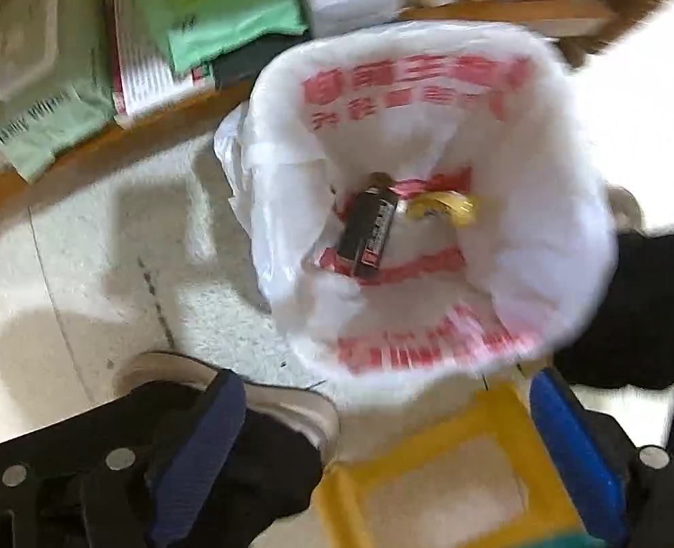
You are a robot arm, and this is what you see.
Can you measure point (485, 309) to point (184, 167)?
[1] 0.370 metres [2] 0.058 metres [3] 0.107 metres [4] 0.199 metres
[1] 0.370 metres
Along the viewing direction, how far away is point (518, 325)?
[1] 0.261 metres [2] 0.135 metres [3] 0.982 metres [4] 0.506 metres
[1] 0.261 metres
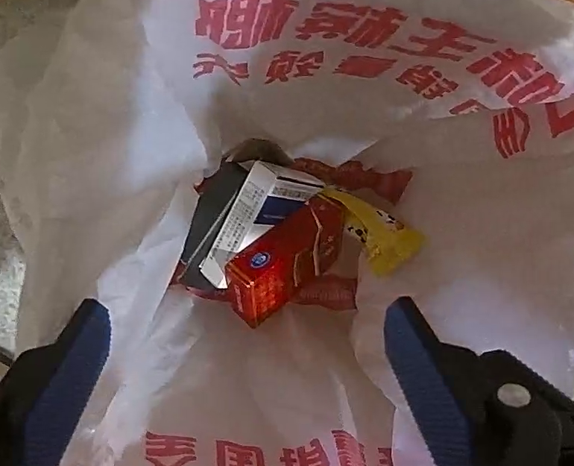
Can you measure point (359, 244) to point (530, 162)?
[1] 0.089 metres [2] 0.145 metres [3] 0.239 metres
[2] 0.145 metres
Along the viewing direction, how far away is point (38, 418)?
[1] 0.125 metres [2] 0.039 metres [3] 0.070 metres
[3] 0.070 metres
